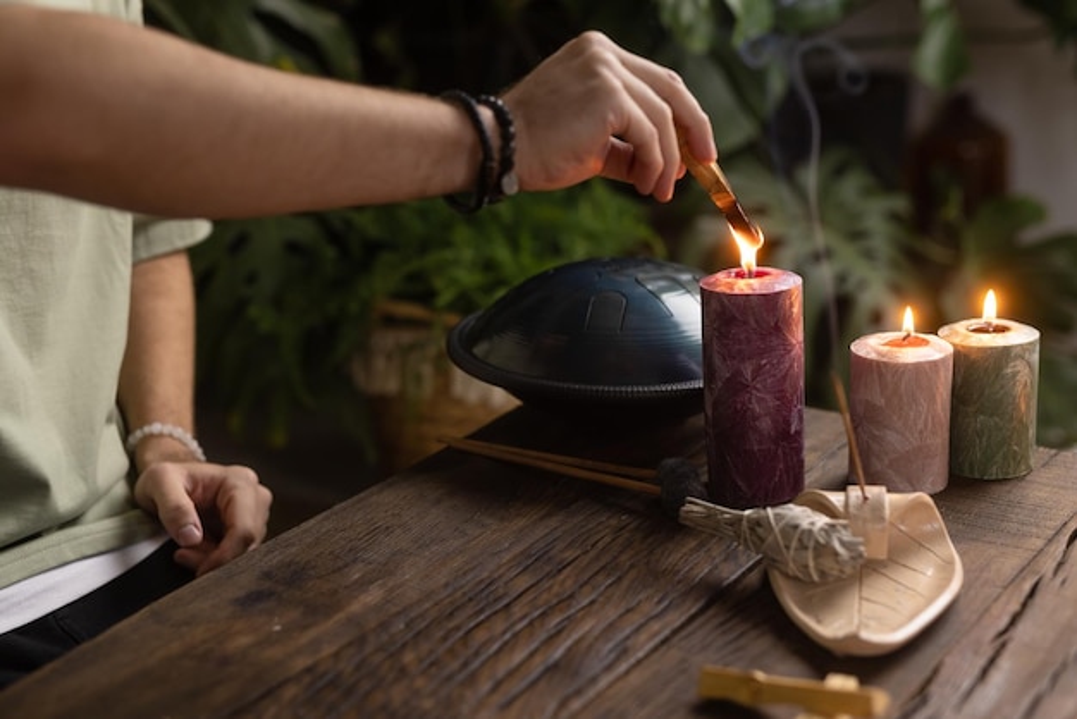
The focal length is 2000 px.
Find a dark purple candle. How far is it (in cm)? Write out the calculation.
Pixel: (754, 386)
Endpoints: (756, 270), (756, 506)
Span in the image = 506 − 270 = 236 px
True span ≈ 15.7 cm
Depth = focal length × true span ÷ span in the image = 2000 × 15.7 ÷ 236 = 133.1 cm
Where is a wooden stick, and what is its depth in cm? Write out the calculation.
Pixel: (561, 465)
Endpoints: (439, 439), (661, 489)
Span in the image = √((661 − 439)² + (489 − 439)²) = 228 px
True span ≈ 16.2 cm
Depth = focal length × true span ÷ span in the image = 2000 × 16.2 ÷ 228 = 142.1 cm
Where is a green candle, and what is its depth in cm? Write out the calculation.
Pixel: (993, 396)
Endpoints: (991, 479), (993, 293)
Span in the image = √((993 − 991)² + (479 − 293)²) = 186 px
True span ≈ 12.7 cm
Depth = focal length × true span ÷ span in the image = 2000 × 12.7 ÷ 186 = 136.6 cm
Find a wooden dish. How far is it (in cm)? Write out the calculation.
Pixel: (878, 582)
Endpoints: (804, 630), (948, 535)
Span in the image = √((948 − 804)² + (630 − 535)²) = 173 px
True span ≈ 10.5 cm
Depth = focal length × true span ÷ span in the image = 2000 × 10.5 ÷ 173 = 121.4 cm
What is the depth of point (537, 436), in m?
1.497
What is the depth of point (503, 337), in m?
1.448
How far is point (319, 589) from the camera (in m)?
1.254
